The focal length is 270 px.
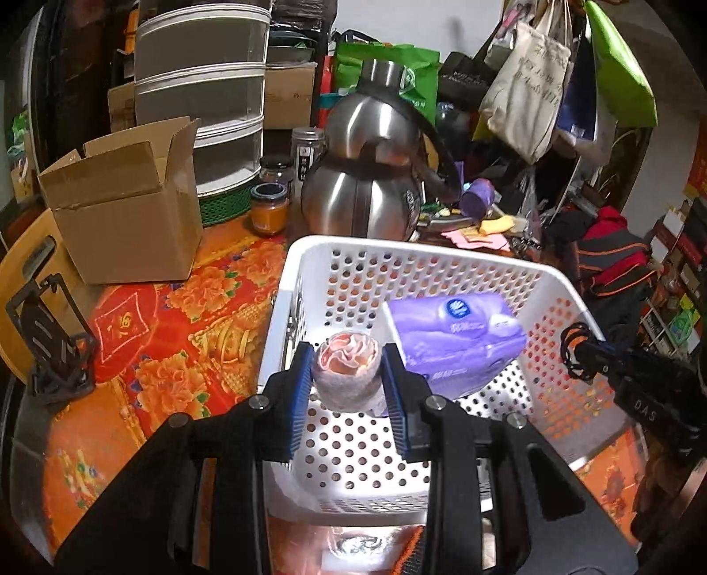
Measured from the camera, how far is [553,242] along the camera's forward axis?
2.228ft

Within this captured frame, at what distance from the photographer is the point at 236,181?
0.414 meters

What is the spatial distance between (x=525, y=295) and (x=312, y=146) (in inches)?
15.54

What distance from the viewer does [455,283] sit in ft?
0.868

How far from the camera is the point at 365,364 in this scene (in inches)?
4.42

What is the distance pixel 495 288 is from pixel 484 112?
607mm

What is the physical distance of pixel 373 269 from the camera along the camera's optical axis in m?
0.250

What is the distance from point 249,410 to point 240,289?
0.938ft

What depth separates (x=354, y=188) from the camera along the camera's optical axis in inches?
11.84

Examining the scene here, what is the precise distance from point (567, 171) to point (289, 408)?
1.124 meters

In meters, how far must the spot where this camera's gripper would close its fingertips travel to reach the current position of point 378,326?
0.080

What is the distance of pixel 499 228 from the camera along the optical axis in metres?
0.496

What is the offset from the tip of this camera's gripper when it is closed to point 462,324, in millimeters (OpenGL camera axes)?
(90, 0, -64)

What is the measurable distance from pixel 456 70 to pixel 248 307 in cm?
127.1

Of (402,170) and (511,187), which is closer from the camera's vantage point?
(402,170)

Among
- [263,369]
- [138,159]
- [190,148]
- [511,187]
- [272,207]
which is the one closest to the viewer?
[263,369]

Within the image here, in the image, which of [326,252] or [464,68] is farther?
[464,68]

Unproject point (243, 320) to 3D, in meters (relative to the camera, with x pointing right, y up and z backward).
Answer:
(-0.120, -0.049, -0.301)

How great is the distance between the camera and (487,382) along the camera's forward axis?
0.704 feet

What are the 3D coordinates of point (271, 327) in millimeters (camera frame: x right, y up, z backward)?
(-44, -29, -155)

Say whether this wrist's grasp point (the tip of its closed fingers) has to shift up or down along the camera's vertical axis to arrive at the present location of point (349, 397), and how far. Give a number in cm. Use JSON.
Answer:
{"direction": "down", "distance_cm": 1.9}

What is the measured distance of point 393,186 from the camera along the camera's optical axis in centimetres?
30.5

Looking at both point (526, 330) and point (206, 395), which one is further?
point (526, 330)

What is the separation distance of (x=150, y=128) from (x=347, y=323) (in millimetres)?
379

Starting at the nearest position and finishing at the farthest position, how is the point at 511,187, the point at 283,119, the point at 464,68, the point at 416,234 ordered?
the point at 416,234 < the point at 511,187 < the point at 283,119 < the point at 464,68

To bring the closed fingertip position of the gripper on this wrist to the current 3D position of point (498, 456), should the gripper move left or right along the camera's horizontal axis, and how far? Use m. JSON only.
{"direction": "right", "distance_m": 0.044}

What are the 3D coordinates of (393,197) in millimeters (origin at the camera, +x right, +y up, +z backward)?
(56, 95, -306)
